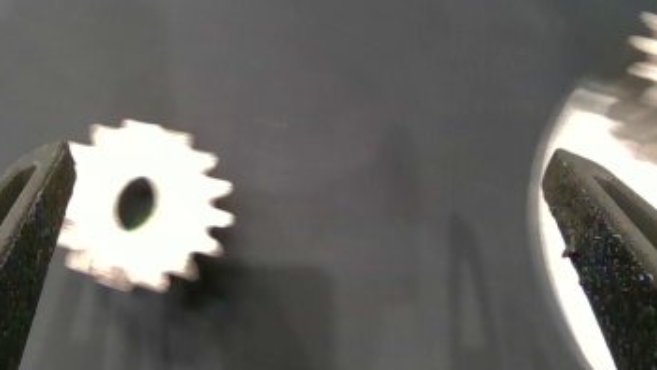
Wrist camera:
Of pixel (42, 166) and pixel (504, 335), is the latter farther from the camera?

Yes.

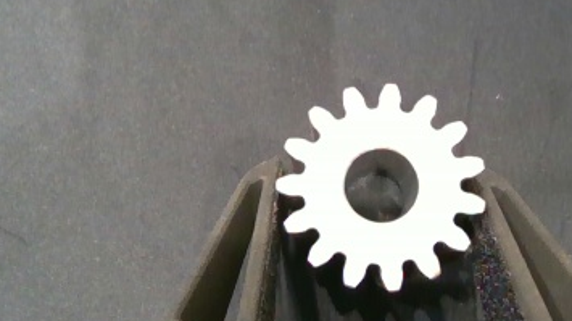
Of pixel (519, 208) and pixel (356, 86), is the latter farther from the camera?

Yes.

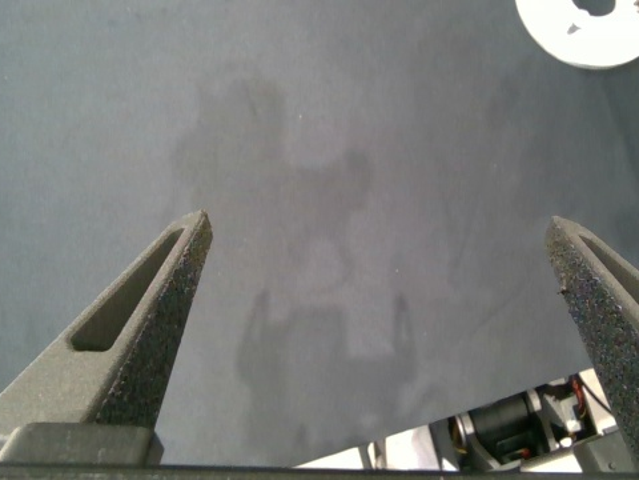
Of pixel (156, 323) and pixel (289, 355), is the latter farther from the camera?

Yes.

